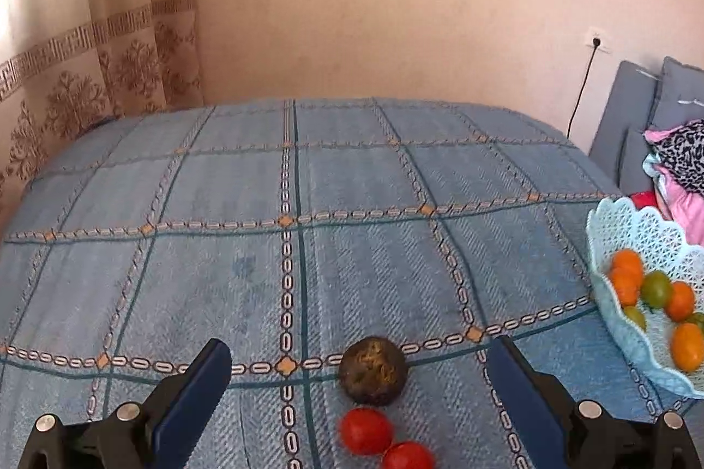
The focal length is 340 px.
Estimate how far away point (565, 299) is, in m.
0.234
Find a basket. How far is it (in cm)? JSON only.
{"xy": [614, 224], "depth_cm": 25.1}
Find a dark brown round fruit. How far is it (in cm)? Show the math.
Pixel: (372, 370)
Edges: (339, 365), (407, 375)
Apparent size = sqrt((407 - 339)**2 + (375 - 365)**2) = 69 px
Actual size ~ 3.8 cm
Distance = focal length * actual size / apparent size = 340 * 3.8 / 69 = 18.7 cm
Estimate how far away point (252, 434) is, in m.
0.158
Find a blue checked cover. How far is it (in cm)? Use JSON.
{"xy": [284, 229], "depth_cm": 26.9}
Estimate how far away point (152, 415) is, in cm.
6.4
